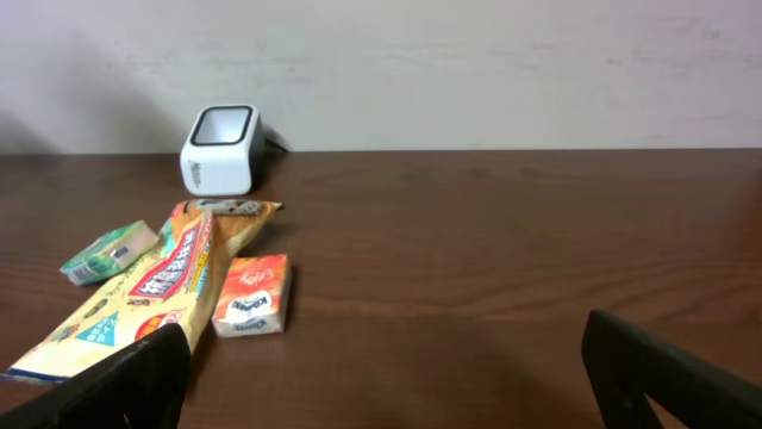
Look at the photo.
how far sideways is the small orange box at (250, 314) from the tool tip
My estimate is 9.6 centimetres left.
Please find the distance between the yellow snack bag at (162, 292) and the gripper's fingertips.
Close to 26.7 centimetres.
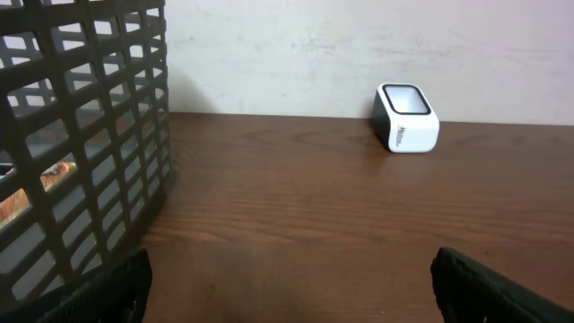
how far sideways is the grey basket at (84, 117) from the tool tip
My estimate is 13.2 centimetres left.
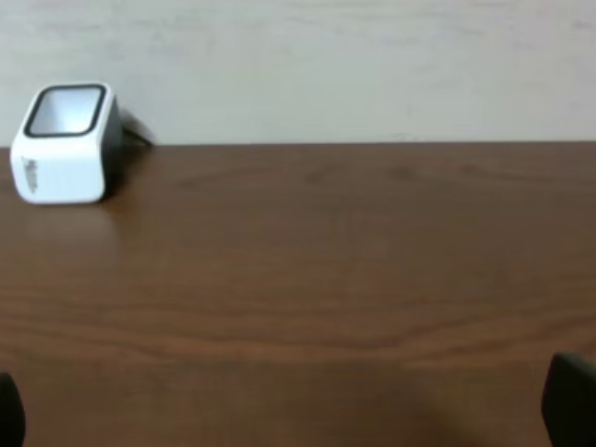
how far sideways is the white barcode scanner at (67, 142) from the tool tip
My estimate is 19.3 centimetres left.
